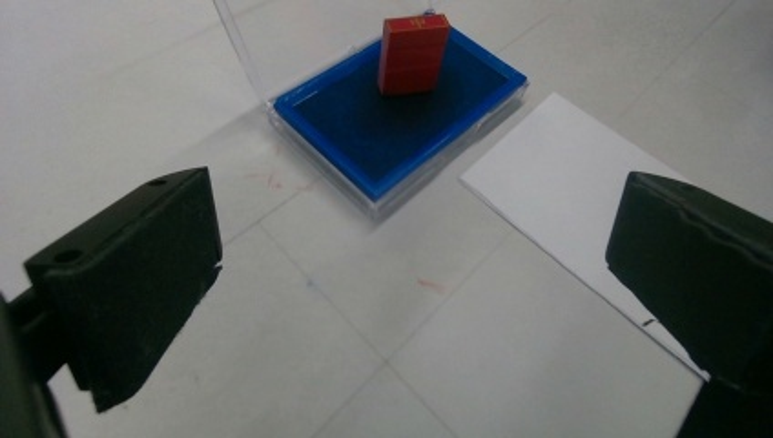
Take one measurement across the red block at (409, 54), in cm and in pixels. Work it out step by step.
Physical size ≈ 3.4 cm
Opposite edges: (380, 54), (442, 54)
Apparent size = 442 - 380 = 62 px
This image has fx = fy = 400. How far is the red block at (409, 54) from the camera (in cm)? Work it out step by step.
Depth = focal length · physical size / apparent size = 400 · 3.4 / 62 = 21.9 cm
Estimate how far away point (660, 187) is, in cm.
7.7
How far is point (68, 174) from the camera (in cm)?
20.3
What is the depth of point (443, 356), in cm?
17.6
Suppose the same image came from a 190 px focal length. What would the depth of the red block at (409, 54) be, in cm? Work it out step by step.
Depth = focal length · physical size / apparent size = 190 · 3.4 / 62 = 10.4 cm
